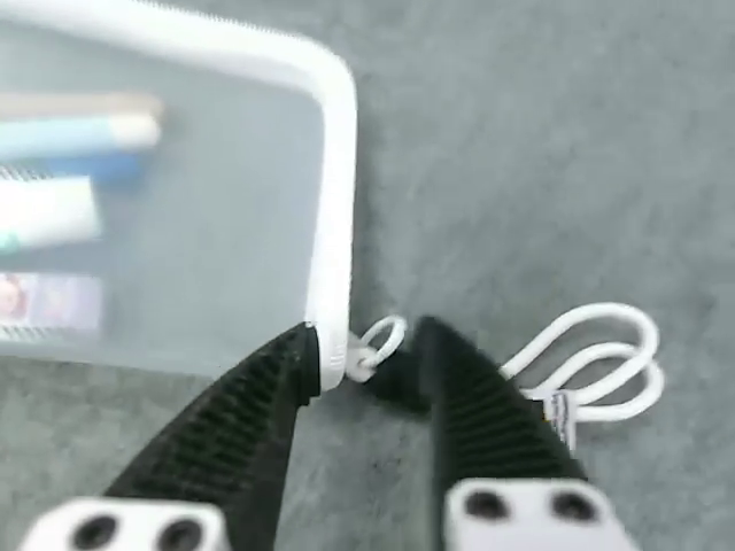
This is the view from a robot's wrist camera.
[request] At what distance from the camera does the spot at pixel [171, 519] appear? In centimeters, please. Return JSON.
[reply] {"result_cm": 7.4}
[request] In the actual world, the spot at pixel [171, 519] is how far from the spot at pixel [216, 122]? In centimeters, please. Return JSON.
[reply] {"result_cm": 14.5}
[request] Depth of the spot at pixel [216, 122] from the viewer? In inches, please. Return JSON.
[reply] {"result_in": 7.3}
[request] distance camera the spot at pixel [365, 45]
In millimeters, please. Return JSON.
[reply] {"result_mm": 215}
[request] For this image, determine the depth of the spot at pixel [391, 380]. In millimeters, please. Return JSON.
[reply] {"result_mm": 171}
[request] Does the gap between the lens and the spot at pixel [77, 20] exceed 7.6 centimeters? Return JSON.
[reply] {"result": true}
